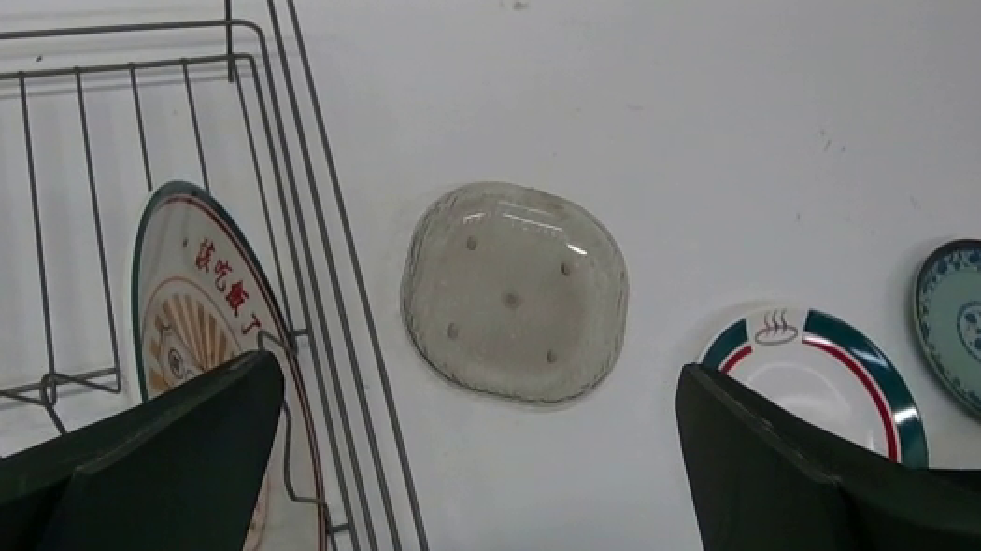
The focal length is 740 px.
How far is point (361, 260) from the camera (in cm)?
46.0
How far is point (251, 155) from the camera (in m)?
0.47
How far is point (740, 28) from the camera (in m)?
0.62
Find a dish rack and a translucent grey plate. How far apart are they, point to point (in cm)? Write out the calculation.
Dish rack: at (96, 60), depth ~ 46.2 cm
Translucent grey plate: at (514, 284), depth ~ 47.9 cm
Difference in the image plane ~ 30.2 cm
Depth difference = 47.9 - 46.2 = 1.7 cm
Total distance = sqrt(difference in the image plane**2 + depth difference**2) = sqrt(30.2**2 + 1.7**2) = 30.2 cm
